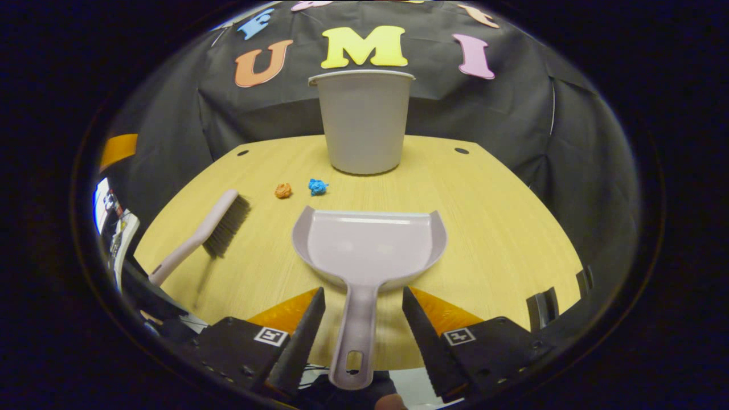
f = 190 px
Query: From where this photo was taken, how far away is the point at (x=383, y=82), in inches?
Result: 9.3 inches.
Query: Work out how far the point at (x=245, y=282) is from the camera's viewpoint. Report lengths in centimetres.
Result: Approximately 18.5 centimetres.
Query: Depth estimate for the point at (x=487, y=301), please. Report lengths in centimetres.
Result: It's roughly 16.0 centimetres from the lens.
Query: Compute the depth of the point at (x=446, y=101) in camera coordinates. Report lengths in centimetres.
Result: Close to 56.0 centimetres.
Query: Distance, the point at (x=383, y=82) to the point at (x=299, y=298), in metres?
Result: Approximately 0.355 metres.
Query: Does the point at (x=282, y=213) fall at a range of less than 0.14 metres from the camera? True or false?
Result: False.
